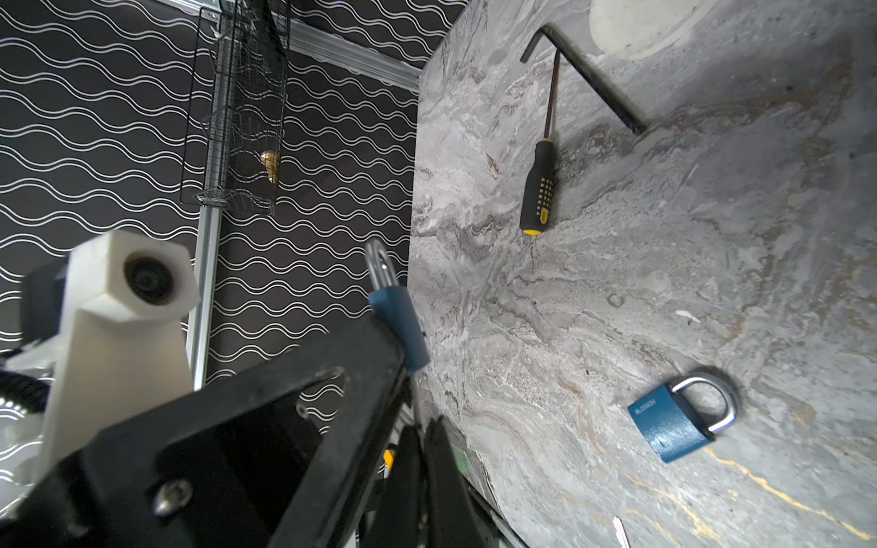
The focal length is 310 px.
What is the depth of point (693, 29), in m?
0.222
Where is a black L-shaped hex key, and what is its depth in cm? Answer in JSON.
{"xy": [546, 29], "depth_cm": 34.4}
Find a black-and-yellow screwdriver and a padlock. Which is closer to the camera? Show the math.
Black-and-yellow screwdriver: pixel (540, 177), depth ≈ 31.6 cm
Padlock: pixel (674, 429), depth ≈ 20.1 cm
Depths: 20.1 < 31.6
Closer to the camera: padlock
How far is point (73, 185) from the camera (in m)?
0.499
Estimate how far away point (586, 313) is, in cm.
28.1
